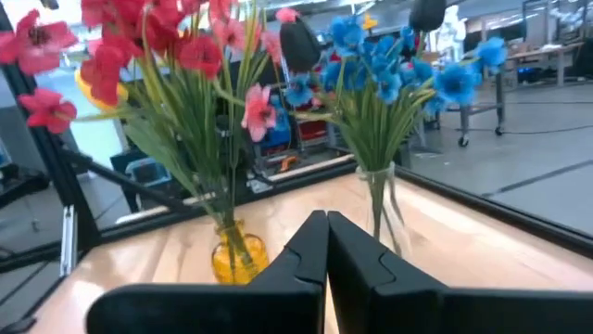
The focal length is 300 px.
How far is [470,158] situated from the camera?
319.3 cm

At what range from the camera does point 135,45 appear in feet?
0.690

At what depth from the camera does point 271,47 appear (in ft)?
0.902

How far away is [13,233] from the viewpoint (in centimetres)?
358.4

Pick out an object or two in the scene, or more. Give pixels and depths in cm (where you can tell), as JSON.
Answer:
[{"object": "clear glass vase", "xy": [380, 209]}, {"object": "small yellow-amber vase", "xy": [235, 260], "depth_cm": 32.2}, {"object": "blue flowers", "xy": [389, 64], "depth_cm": 29.7}]

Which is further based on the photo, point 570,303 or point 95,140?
point 95,140

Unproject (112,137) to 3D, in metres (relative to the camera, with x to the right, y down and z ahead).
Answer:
(-2.865, -0.481, 4.584)

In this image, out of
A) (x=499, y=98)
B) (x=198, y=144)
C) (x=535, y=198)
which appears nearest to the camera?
(x=198, y=144)

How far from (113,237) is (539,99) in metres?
5.918

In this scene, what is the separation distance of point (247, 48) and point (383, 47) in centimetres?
13.8

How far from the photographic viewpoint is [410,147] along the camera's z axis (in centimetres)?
398.1

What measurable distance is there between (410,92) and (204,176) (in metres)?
0.221

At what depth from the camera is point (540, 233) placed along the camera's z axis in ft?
1.267

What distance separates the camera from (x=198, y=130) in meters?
0.261

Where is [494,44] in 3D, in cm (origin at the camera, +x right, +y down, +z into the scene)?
(17.5, -11.1, 26.5)

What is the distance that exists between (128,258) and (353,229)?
2.117 ft

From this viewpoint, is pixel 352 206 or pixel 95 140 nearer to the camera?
pixel 352 206

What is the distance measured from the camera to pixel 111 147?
4619 mm
